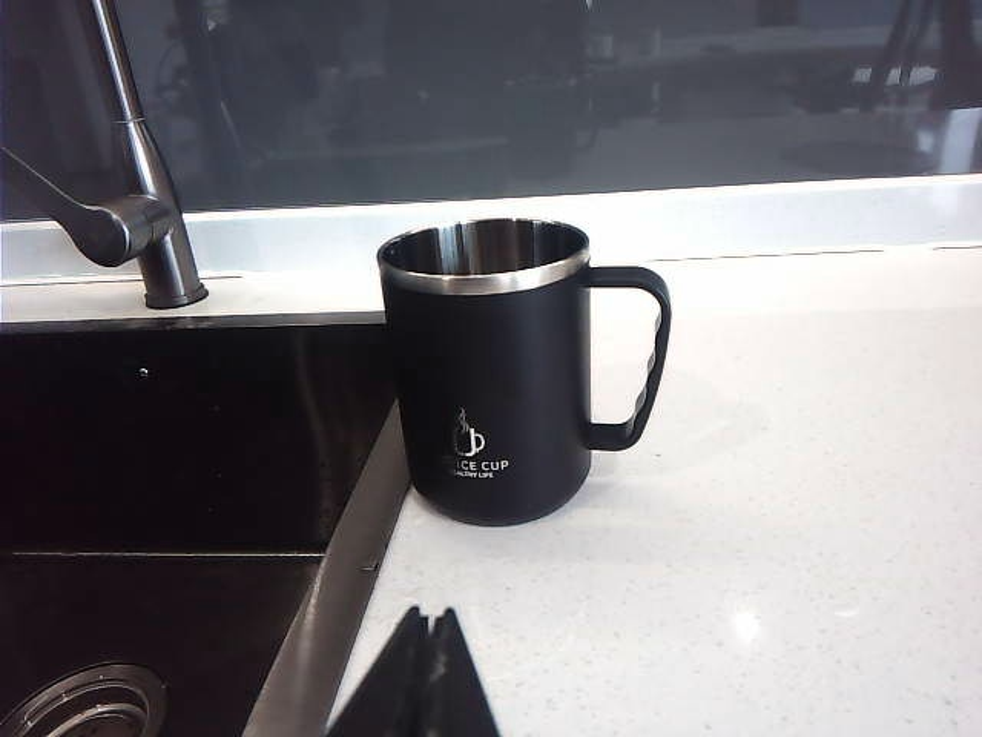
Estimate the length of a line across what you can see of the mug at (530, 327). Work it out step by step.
Physical size ≈ 12.5 cm
Edges: (514, 219), (557, 508)
Size in pixels = √((557 - 514)² + (508 - 219)²) = 292 px
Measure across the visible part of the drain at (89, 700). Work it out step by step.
Physical size ≈ 9.7 cm
Edges: (25, 700), (164, 700)
Size in pixels = 164 - 25 = 139 px
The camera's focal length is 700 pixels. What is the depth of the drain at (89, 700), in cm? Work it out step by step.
Depth = focal length × physical size / size in pixels = 700 × 9.7 / 139 = 48.8 cm
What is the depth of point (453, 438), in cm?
26.8
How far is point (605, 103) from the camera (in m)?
0.557
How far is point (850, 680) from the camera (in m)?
0.213
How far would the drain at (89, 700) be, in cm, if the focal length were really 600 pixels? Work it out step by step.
Depth = focal length × physical size / size in pixels = 600 × 9.7 / 139 = 41.9 cm
